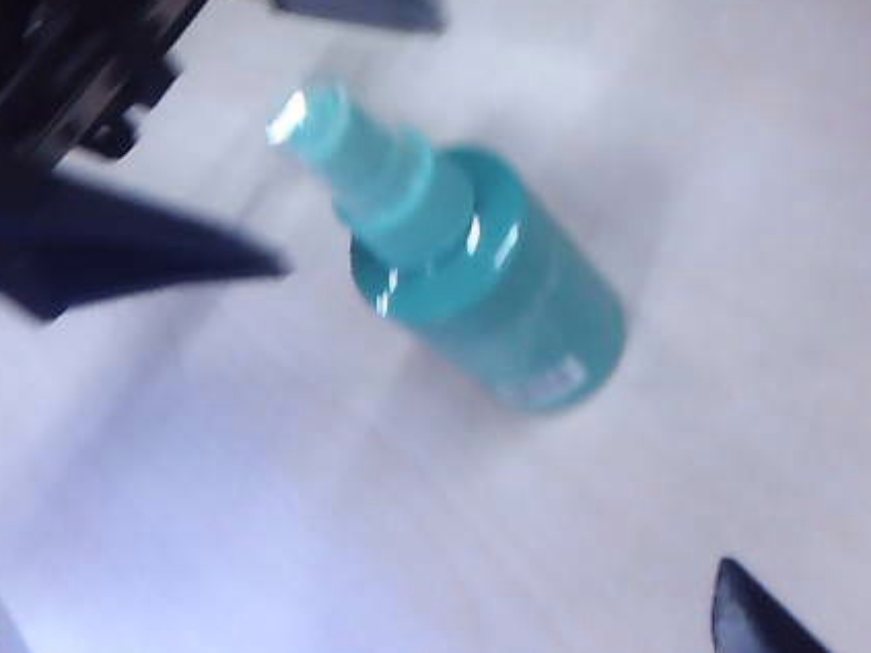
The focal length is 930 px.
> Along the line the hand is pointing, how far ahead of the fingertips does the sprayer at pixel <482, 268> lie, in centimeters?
10.8 centimeters
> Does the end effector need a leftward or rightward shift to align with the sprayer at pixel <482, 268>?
right
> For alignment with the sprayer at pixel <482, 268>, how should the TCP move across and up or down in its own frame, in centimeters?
1.6 centimeters to the right; 3.6 centimeters down
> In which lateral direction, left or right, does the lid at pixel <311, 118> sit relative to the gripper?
left
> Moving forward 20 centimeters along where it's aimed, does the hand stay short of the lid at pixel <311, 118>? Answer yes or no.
no
